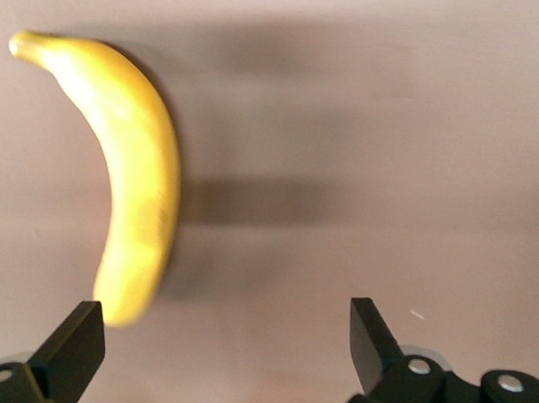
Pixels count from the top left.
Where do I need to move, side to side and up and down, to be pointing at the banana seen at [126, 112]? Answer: 0.058 meters to the left, 0.077 meters up
